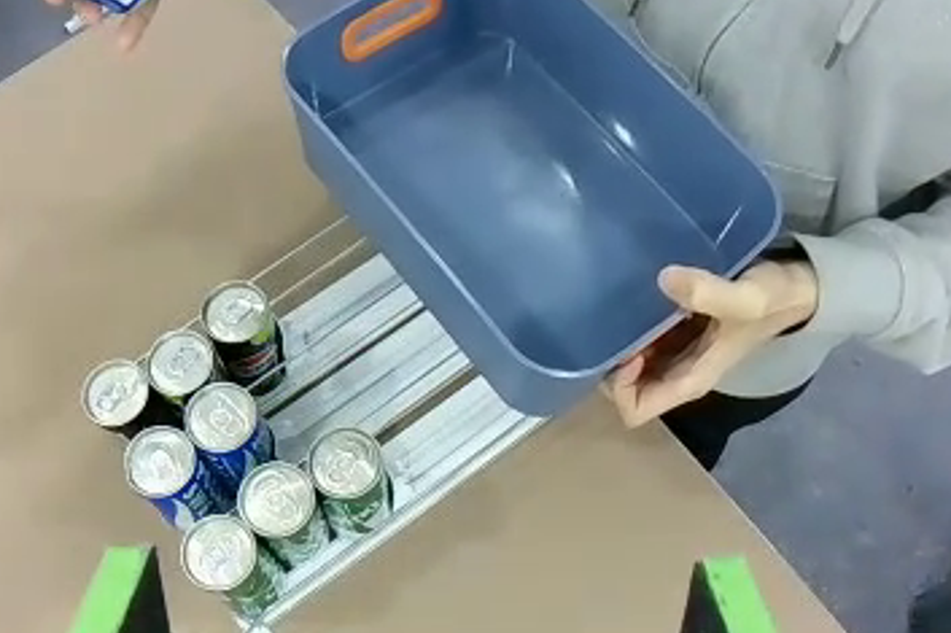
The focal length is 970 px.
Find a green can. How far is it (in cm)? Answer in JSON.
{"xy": [346, 464], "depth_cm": 64.7}
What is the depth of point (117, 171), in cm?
92.7
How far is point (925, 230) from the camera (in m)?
0.56
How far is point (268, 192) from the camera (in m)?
0.91
